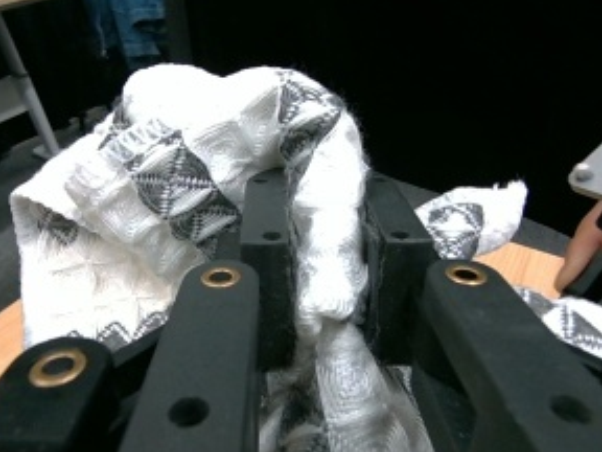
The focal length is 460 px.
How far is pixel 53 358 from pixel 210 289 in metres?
0.02

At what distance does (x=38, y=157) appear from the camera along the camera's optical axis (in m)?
2.00

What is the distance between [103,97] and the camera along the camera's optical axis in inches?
86.56

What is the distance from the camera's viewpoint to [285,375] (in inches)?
3.40

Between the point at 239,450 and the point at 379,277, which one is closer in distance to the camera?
the point at 239,450

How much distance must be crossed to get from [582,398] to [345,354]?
39 mm

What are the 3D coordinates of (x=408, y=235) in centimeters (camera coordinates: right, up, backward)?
(1.9, -0.2, -8.1)

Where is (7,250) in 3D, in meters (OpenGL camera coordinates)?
(-1.016, -0.083, -1.523)

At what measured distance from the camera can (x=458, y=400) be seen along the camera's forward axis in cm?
7.2

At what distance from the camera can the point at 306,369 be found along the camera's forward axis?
3.36 inches

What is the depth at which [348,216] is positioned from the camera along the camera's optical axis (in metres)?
0.09

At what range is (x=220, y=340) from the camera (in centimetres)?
6.0

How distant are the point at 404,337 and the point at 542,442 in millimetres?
39

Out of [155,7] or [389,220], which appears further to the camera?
[155,7]

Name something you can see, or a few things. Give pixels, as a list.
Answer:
- cloth (155, 181)

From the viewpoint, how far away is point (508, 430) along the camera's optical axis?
0.05 meters

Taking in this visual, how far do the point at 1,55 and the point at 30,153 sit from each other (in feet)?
1.51

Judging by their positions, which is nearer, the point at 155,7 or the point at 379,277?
the point at 379,277
